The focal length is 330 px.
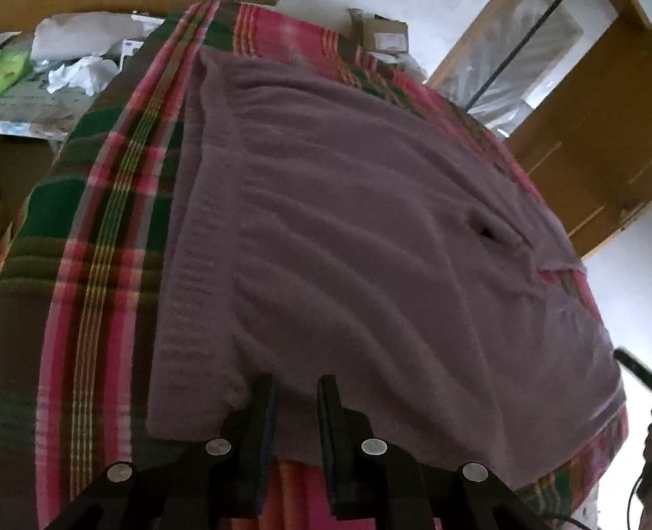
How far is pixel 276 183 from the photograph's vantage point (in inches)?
6.76

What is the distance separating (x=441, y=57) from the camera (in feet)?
4.018

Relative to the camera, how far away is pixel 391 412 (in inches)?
5.10

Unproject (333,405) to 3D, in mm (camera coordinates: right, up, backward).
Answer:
(3, -43, -94)

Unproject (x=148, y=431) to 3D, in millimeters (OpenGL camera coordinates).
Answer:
(-61, -57, -90)

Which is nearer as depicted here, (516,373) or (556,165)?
(516,373)

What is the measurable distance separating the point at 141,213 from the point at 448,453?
188mm

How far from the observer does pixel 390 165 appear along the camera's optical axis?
23.7 centimetres

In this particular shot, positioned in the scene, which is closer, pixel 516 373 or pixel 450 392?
pixel 450 392

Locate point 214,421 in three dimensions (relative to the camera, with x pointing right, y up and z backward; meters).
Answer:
(-0.038, -0.054, -0.099)

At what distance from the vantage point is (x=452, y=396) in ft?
0.476

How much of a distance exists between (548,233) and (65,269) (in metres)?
0.557

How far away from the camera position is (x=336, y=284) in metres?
0.147

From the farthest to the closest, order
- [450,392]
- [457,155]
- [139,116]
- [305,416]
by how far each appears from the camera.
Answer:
1. [457,155]
2. [139,116]
3. [450,392]
4. [305,416]

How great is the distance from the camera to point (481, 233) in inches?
10.18

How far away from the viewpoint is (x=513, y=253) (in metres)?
0.267

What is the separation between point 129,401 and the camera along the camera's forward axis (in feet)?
0.305

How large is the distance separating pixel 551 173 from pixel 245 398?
1927 mm

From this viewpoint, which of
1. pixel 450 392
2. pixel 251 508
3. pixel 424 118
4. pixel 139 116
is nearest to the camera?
pixel 251 508

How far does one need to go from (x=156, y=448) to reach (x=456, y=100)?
6.858ft

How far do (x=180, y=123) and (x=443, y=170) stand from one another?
0.721 ft
